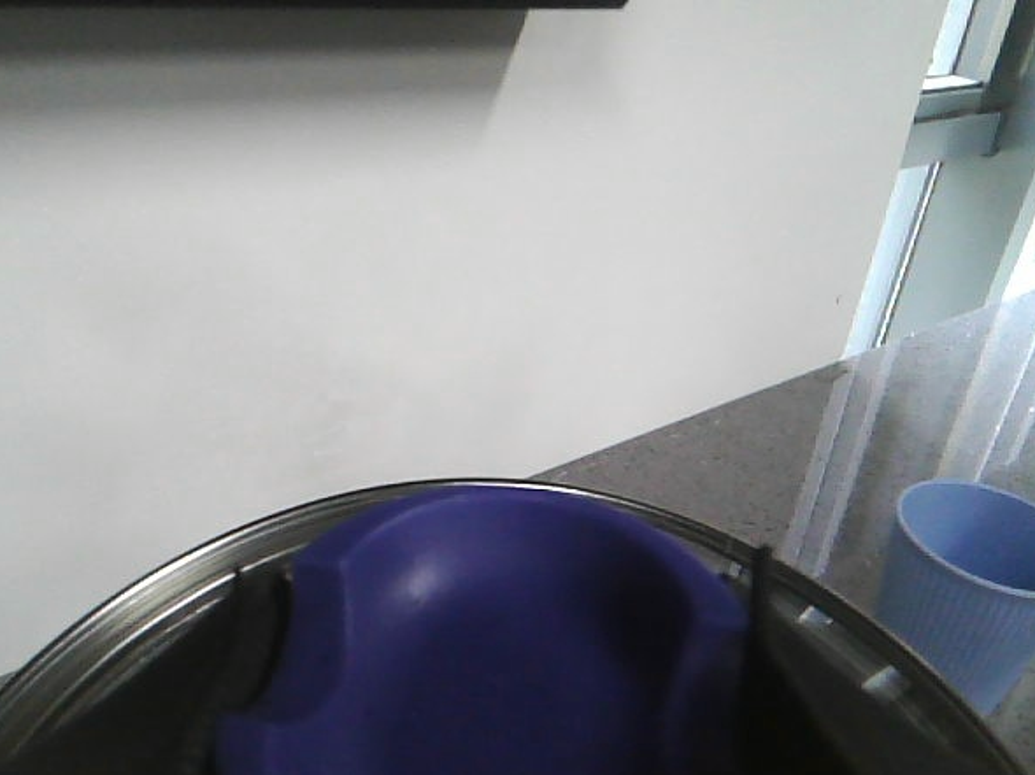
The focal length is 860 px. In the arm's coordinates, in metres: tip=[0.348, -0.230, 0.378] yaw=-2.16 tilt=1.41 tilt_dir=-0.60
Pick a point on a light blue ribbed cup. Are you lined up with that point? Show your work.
Light blue ribbed cup: at (990, 621)
Spot straight below the gripper: (494, 631)
Gap right in the image ~ 0.222 m
Gap up in the image ~ 0.179 m
Image right, in the arm's axes = (cos(yaw), sin(yaw)) = (cos(-2.16), sin(-2.16)) = (-0.556, -0.831)
Image up, in the arm's axes = (-sin(yaw), cos(yaw)) = (0.831, -0.556)
Move = gap right * image right + gap up * image up = 0.222 * (-0.556, -0.831) + 0.179 * (0.831, -0.556) = (0.025, -0.284) m
New position = tip + move = (0.348, -0.230) + (0.025, -0.284) = (0.373, -0.514) m
Length of the move = sqrt(0.025**2 + (-0.284)**2) = 0.285 m
Lined up (within 0.02 m)? 0.285 >= 0.02, so no
